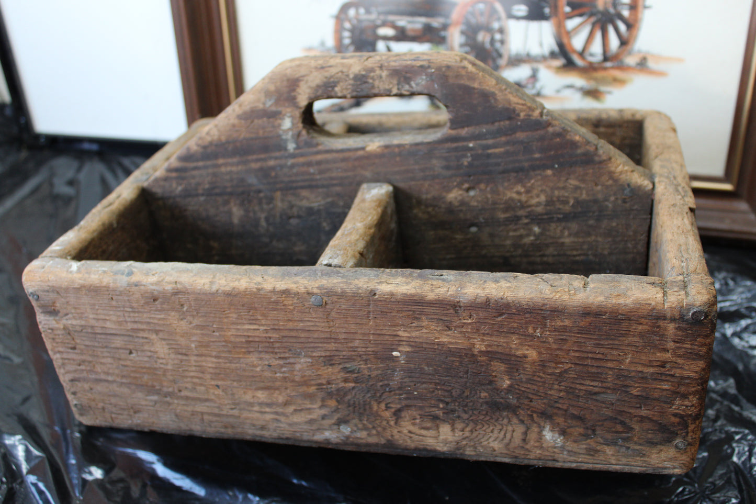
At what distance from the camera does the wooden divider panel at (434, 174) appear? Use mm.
The wooden divider panel at (434, 174) sits about 671 mm away.

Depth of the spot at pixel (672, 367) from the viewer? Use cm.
54.6 cm from the camera.

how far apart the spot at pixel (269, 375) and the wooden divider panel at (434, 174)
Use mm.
Around 175 mm, point to point.

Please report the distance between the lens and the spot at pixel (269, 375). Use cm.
Its depth is about 60.5 cm.

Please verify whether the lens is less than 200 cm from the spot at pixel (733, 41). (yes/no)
Yes

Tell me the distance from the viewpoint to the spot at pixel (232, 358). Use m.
Its depth is about 0.602 m.

